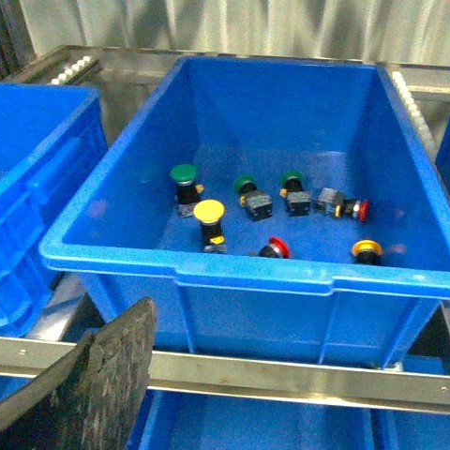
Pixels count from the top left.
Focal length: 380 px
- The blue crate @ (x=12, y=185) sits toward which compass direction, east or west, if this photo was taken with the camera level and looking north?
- West
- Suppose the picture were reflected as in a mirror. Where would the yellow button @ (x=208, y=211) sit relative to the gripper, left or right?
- Right
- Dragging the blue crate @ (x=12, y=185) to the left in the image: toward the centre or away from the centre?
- Away from the centre
